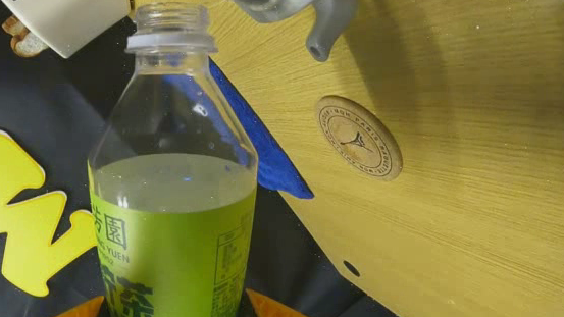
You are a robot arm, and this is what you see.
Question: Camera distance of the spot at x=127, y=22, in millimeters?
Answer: 483 millimeters

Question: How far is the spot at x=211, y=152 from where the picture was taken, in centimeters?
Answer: 9.5 centimeters

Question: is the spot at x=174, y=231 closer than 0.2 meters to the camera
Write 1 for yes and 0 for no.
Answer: 1

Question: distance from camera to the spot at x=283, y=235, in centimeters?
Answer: 75.7 centimeters

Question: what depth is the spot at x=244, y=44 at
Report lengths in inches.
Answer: 13.1 inches

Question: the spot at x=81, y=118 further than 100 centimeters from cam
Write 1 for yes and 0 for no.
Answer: 0

